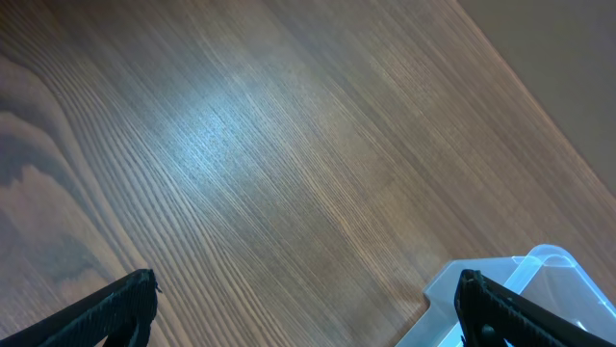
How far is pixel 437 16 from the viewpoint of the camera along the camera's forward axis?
1.565ft

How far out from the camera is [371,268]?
14.85 inches

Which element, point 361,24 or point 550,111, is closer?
point 361,24

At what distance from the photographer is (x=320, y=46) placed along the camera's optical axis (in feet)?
1.39

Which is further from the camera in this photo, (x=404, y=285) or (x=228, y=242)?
(x=404, y=285)

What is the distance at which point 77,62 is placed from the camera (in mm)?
357

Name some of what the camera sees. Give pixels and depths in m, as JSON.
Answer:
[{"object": "pale sheen", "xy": [217, 130], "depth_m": 0.373}]

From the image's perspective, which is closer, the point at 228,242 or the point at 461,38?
the point at 228,242

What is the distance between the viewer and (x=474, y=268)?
36.6 centimetres

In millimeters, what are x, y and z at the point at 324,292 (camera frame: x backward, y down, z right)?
(-361, 137, 18)

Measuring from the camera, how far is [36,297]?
0.30 meters

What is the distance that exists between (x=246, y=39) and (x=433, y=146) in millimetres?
288

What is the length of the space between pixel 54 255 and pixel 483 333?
386mm

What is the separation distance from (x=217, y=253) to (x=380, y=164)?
228 millimetres

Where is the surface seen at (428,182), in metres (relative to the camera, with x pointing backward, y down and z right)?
(-0.416, 0.011, 0.159)

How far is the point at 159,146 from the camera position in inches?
14.03

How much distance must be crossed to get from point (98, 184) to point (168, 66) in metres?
0.16

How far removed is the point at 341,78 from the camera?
0.42 meters
